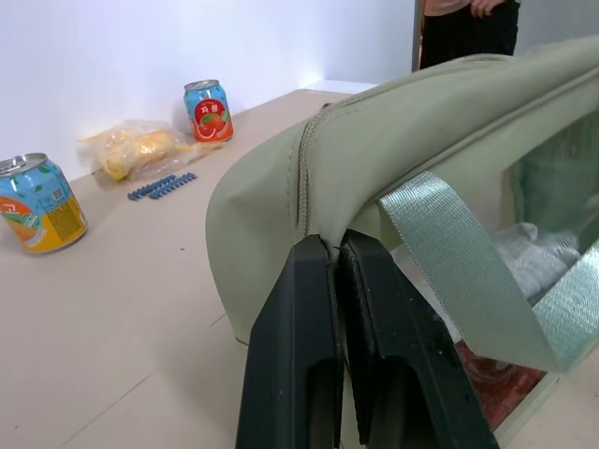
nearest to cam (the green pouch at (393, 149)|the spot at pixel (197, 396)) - The green pouch at (393, 149)
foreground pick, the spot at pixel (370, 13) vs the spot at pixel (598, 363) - The spot at pixel (598, 363)
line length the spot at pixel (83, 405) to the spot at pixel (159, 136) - 374 mm
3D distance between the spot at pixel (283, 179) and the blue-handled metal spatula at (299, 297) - No blue-handled metal spatula visible
